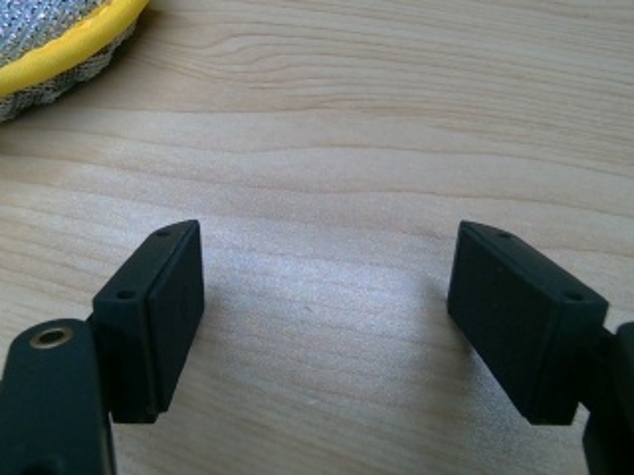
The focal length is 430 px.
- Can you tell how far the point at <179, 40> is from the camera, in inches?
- The range from the camera to the point at <179, 40> is 6.0 in.
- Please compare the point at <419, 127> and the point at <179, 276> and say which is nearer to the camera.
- Of the point at <419, 127> and the point at <179, 276>, the one in front from the camera's view is the point at <179, 276>.
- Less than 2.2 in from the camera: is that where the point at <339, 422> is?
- no
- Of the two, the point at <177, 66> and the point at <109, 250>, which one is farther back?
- Comparing the point at <177, 66> with the point at <109, 250>, the object at greater depth is the point at <177, 66>.
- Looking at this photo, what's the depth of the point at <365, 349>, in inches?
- The point at <365, 349> is at a depth of 4.1 in.
